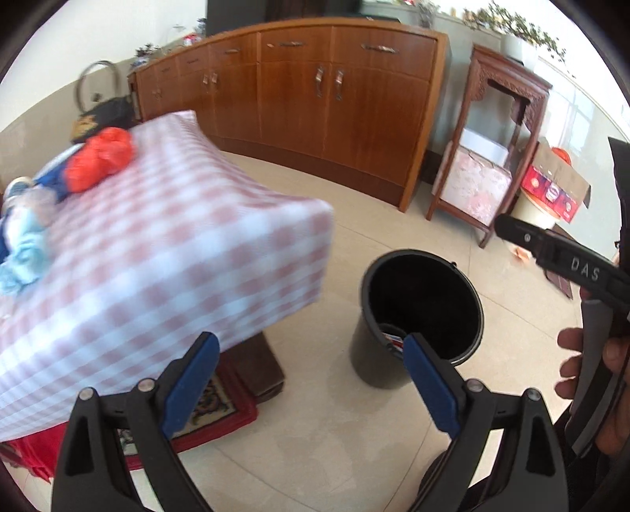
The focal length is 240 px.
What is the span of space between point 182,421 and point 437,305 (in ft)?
1.722

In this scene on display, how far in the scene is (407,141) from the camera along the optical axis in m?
0.748

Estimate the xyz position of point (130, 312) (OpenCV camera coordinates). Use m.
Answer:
(-0.107, 0.026, 0.114)

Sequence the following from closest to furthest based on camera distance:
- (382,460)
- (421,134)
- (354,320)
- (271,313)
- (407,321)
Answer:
(271,313), (382,460), (407,321), (354,320), (421,134)

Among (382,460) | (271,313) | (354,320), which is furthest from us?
(354,320)

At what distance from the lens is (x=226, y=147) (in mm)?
1288

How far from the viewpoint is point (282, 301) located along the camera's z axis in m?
0.208

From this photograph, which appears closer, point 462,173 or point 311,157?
point 462,173

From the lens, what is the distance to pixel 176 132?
11.25 inches

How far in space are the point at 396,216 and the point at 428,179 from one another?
487 millimetres

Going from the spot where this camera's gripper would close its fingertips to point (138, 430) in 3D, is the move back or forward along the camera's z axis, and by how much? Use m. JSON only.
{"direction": "back", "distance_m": 0.088}

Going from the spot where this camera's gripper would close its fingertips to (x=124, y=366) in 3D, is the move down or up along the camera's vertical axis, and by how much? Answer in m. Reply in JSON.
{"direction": "down", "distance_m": 0.040}

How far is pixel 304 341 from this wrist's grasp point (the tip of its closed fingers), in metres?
0.462

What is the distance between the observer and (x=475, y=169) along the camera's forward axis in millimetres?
691

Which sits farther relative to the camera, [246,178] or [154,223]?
[246,178]

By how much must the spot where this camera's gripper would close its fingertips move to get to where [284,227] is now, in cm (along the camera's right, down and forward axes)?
(-1.5, -6.1, 2.2)

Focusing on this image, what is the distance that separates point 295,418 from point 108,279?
1.546ft

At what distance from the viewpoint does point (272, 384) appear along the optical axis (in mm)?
368

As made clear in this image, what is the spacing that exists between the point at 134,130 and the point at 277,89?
75.6 centimetres

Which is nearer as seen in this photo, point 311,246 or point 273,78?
point 311,246

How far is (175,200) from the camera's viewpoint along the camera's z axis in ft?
0.508

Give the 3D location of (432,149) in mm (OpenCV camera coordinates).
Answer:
(661, -633, 1047)

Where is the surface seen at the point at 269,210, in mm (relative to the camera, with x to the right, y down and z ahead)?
(-25, -38, 152)

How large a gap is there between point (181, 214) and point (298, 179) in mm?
1007

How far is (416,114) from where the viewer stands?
0.657 metres

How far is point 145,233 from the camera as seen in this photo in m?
0.132

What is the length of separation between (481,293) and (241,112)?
4.516 feet
